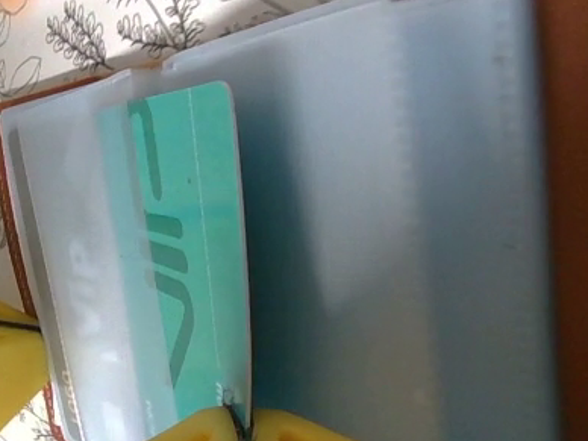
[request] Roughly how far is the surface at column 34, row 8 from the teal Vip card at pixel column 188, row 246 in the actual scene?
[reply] ~9.1 cm
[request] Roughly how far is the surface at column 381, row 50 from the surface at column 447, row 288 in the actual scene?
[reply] ~3.4 cm
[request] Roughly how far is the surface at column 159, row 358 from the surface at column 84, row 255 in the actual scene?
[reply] ~3.4 cm
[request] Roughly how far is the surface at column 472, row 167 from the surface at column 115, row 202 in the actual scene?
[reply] ~7.0 cm
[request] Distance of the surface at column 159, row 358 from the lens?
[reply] ~11.4 cm
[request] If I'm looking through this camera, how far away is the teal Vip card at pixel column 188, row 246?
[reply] ~9.7 cm
